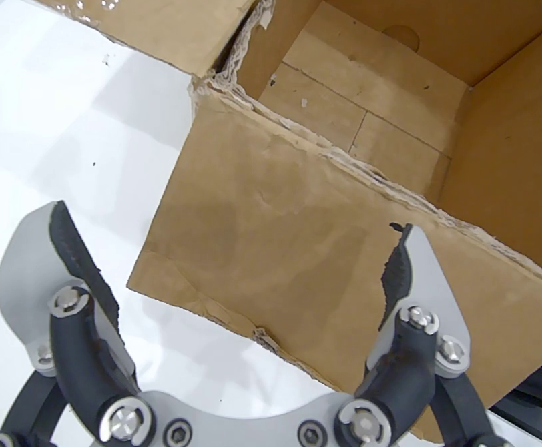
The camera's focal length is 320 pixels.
Camera-to-box near (430,53) range in mm? 383
Tell me the distance between the box near (430,53) and the point at (46,162). (Unit: mm) 436
As seen in the photo, which lies farther from the camera: the point at (82,97) or the point at (240,37)? point at (82,97)
Pick the farther one: the point at (310,243) or the point at (46,162). point at (46,162)
Say which is nearer to the lens: the point at (478,252) or the point at (500,101). point at (478,252)
